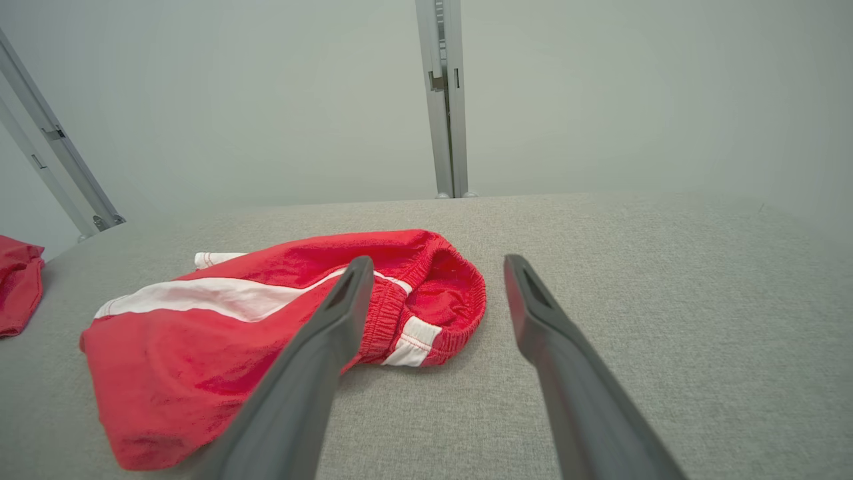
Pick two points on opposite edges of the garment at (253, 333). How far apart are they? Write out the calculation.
Real size ≈ 26.8 cm
Opposite edges: (95, 393), (461, 255)
Apparent size = √((461 - 95)² + (393 - 255)²) = 391 px
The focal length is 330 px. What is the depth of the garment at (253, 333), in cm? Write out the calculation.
Distance = focal length × real size / apparent size = 330 × 26.8 / 391 = 22.6 cm
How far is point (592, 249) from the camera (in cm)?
32.9
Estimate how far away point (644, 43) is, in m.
0.57
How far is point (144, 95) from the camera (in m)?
0.75
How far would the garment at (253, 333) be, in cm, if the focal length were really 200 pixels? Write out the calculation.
Distance = focal length × real size / apparent size = 200 × 26.8 / 391 = 13.7 cm
